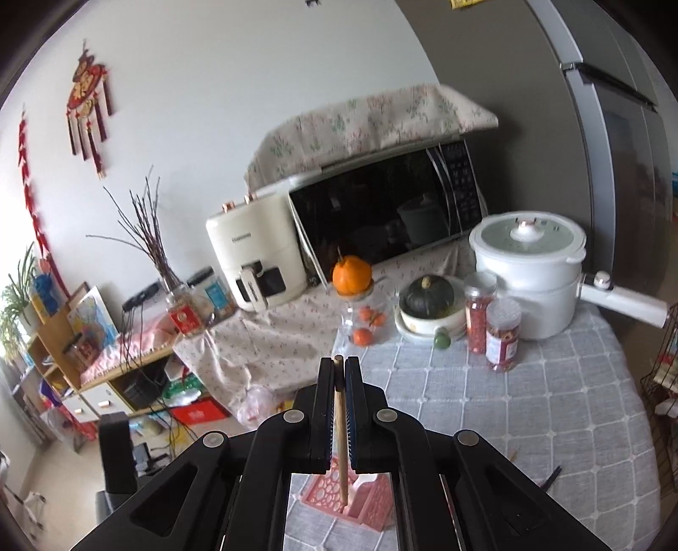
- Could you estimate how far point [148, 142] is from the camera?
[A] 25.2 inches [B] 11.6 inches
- [A]
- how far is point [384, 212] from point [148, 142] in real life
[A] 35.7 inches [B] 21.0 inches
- [A]
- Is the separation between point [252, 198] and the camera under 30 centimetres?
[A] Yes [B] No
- [B]
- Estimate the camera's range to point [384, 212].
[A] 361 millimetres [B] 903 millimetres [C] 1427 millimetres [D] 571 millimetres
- [D]
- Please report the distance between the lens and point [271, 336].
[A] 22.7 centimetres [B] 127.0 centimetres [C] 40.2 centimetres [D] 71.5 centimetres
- [D]
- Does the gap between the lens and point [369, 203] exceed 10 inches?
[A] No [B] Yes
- [B]
